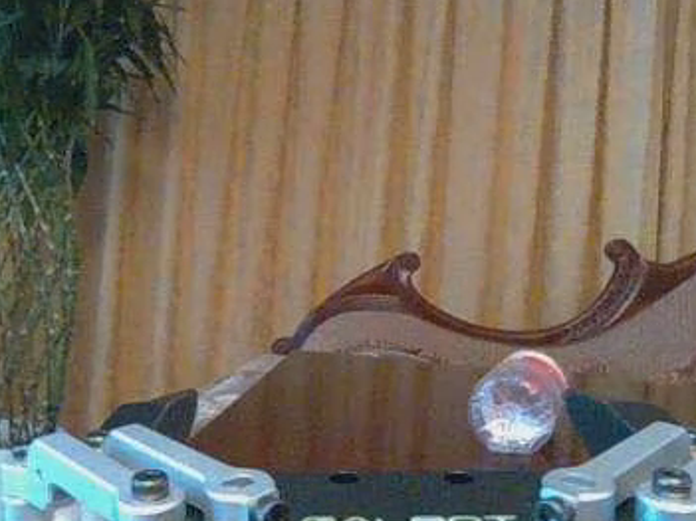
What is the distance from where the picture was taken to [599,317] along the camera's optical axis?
6.825 feet

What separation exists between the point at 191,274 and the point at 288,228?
37.9 centimetres

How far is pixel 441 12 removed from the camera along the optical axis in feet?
8.562

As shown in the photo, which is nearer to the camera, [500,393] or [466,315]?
[500,393]

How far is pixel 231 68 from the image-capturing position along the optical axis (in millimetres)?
2694

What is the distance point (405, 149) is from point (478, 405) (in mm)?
2117

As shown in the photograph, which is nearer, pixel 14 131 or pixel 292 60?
pixel 14 131

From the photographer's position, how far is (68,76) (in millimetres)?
2021

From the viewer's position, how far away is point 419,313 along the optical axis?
211.0 centimetres

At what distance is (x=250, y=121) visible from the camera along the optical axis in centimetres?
269.9

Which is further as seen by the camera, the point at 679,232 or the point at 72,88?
the point at 679,232

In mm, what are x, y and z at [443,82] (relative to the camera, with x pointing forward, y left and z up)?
(2619, -323, 605)

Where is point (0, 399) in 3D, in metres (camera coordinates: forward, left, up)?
(2.167, 0.958, -0.382)

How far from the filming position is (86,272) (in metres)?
2.743

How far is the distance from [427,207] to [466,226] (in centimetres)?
14.8

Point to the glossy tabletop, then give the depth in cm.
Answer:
(359, 420), 64.6 cm

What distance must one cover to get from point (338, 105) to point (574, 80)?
31.10 inches

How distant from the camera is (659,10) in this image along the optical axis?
2.513m
